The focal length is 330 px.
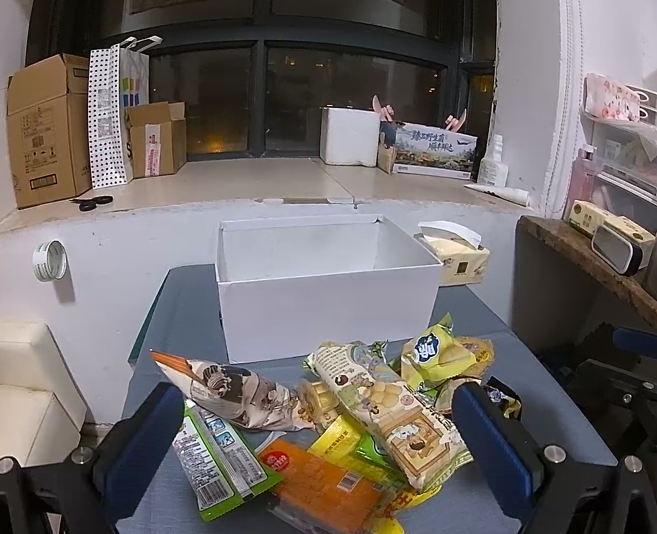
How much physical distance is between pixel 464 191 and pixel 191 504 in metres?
0.903

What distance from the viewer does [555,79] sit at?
61.2 centimetres

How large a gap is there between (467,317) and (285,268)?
32.9cm

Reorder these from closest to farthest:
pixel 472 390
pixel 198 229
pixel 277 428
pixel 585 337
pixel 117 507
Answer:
pixel 117 507
pixel 472 390
pixel 277 428
pixel 198 229
pixel 585 337

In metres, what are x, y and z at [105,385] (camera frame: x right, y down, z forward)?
(-0.617, 0.316, 0.702)

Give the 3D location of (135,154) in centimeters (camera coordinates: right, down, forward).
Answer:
(-53.4, -32.6, 75.9)

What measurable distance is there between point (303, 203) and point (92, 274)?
48.0 cm

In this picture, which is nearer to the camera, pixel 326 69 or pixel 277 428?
pixel 277 428

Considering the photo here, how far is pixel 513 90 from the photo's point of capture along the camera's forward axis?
0.778 m

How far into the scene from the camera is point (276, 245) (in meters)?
0.550

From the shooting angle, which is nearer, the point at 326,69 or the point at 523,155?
the point at 523,155

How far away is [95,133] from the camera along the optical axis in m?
0.648

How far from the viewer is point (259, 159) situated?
1033 millimetres

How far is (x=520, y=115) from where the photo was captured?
77.1 cm

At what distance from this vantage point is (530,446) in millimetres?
65

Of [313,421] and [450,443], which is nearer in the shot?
[450,443]

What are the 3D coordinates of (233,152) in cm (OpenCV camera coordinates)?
(-32.8, -40.0, 105.4)

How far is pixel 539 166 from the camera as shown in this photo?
74.0 cm

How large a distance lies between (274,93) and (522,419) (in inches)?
44.37

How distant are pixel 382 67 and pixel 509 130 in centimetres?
51.2

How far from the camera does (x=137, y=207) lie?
1.821 feet

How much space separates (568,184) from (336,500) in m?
0.965

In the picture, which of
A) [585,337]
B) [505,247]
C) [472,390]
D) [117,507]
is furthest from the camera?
[585,337]
